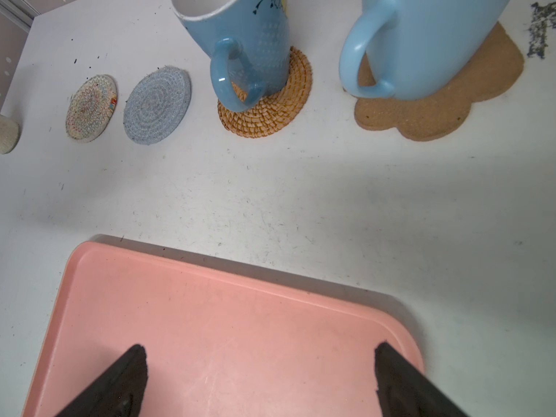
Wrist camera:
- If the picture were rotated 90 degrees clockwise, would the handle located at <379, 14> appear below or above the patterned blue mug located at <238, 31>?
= below
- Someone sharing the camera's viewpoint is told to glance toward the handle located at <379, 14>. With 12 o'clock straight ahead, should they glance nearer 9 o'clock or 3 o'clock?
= 3 o'clock
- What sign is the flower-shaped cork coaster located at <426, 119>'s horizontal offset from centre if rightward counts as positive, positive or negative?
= positive
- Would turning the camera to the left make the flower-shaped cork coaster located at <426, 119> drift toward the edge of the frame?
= yes
